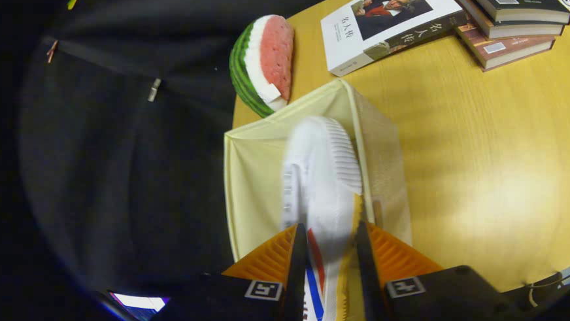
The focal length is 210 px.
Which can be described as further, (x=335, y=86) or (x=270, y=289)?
(x=335, y=86)

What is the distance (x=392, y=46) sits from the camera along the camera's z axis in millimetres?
267

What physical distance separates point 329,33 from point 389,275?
462mm

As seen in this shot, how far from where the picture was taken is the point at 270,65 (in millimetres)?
400

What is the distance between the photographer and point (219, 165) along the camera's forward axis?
3.154 feet

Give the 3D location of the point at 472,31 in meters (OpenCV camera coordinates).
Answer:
(0.263, -0.219, 0.164)

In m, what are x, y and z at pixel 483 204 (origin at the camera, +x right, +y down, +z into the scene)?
(0.256, 0.079, 0.189)

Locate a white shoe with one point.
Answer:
[321,187]

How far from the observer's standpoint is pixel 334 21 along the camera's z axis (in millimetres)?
355

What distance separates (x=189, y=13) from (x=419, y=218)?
36.30 inches

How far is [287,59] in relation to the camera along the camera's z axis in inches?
17.28

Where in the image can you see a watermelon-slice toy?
(263, 63)

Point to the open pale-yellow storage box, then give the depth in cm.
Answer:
[254, 173], 30.3 cm

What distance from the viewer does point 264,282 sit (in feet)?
0.257

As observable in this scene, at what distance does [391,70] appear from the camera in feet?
1.003

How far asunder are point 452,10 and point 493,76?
0.132 meters

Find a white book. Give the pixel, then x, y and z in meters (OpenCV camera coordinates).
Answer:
(391, 23), at (0.157, -0.254, 0.244)

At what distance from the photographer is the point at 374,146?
0.582 ft

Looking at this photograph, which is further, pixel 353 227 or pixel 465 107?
pixel 465 107

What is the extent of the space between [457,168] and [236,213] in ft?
1.021

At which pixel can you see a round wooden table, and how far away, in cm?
[509, 160], 16.4 cm

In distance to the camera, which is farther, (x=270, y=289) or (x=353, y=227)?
(x=353, y=227)
